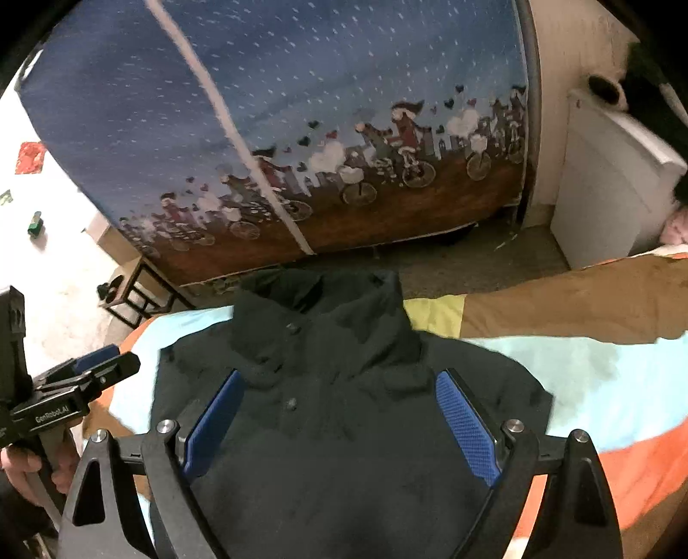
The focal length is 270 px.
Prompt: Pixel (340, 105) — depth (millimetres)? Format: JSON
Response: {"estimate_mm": 480}

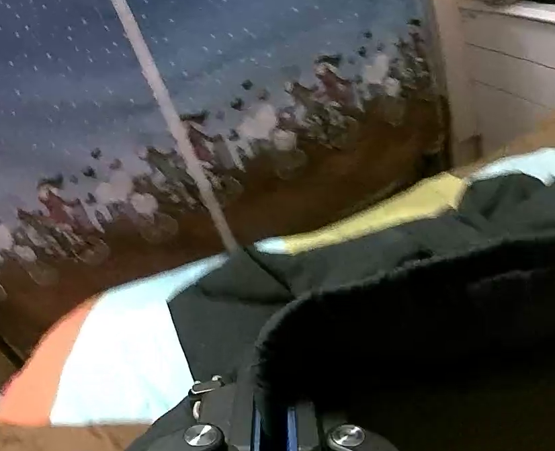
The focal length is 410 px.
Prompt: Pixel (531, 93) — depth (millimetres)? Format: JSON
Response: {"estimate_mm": 1012}

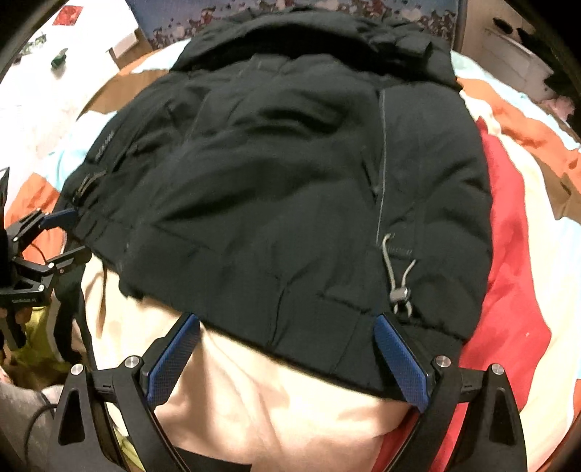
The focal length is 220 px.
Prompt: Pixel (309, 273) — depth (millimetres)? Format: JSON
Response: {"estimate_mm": 130}

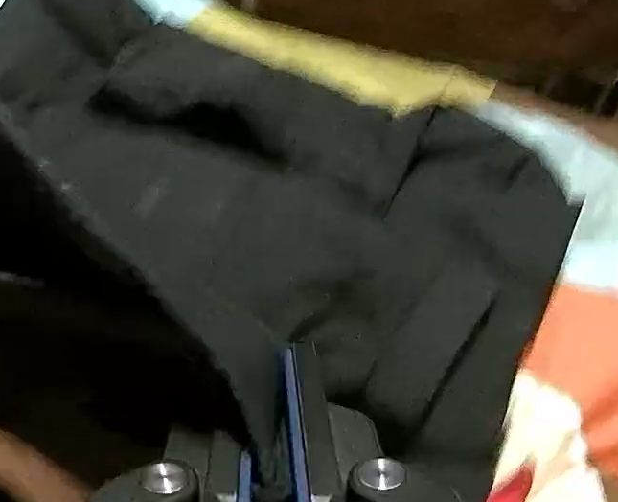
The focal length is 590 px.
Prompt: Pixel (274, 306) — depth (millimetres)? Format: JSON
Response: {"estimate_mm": 332}

